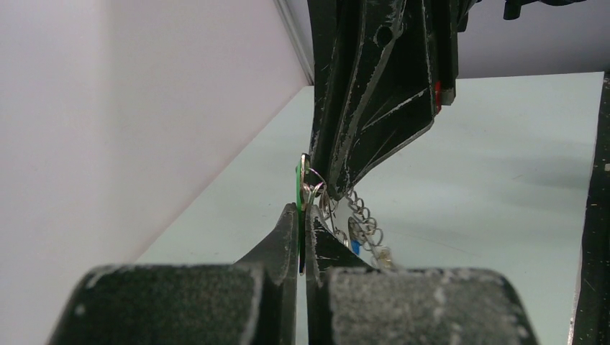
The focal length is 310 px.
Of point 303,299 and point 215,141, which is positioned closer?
point 303,299

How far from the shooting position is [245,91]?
0.828 meters

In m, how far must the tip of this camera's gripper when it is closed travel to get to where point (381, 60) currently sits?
0.082

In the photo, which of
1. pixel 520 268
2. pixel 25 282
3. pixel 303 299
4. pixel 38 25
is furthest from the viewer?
pixel 25 282

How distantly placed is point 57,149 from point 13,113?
0.256ft

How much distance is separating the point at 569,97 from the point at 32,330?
103.7 cm

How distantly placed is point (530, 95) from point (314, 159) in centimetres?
59.4

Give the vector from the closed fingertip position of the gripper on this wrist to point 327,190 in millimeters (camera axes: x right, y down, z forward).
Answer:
(12, -10, 7)

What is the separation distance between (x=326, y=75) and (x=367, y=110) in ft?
0.095

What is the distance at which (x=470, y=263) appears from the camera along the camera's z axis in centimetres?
39.3

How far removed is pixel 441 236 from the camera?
43.4 cm

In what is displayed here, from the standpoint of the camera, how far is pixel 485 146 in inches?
20.48

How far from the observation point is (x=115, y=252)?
639 mm

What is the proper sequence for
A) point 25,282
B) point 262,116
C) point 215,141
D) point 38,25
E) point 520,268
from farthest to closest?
point 262,116 → point 215,141 → point 25,282 → point 38,25 → point 520,268

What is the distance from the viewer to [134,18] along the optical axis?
0.601 m

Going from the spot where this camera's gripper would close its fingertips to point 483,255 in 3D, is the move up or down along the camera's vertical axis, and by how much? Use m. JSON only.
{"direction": "down", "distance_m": 0.087}

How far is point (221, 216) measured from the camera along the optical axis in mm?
661

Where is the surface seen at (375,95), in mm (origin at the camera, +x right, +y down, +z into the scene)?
(36, -41, 164)

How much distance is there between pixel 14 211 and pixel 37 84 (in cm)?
21.6

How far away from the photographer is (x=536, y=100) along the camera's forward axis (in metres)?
0.553

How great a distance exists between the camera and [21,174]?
0.512 m

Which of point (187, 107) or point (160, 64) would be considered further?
point (187, 107)

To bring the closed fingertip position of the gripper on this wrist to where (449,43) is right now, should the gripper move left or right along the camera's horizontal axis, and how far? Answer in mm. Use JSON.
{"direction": "right", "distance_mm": 78}

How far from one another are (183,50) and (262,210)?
0.399 metres

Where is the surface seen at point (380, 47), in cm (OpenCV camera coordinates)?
(3.4, -5.9, 14.5)

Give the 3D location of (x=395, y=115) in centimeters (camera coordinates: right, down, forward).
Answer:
(5.1, -3.3, 17.9)

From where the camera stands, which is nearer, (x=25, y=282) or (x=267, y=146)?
(x=25, y=282)
